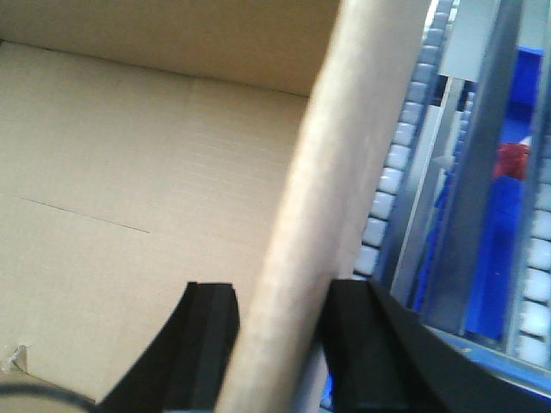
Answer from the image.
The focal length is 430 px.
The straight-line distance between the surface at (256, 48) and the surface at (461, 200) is 30.2 centimetres.
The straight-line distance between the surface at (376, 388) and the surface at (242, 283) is 25.2 centimetres.
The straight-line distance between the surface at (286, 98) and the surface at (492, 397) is 27.8 centimetres.
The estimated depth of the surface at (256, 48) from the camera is 25.5 centimetres.
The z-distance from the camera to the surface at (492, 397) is 6.5 centimetres.
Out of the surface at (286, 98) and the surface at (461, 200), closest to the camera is the surface at (286, 98).
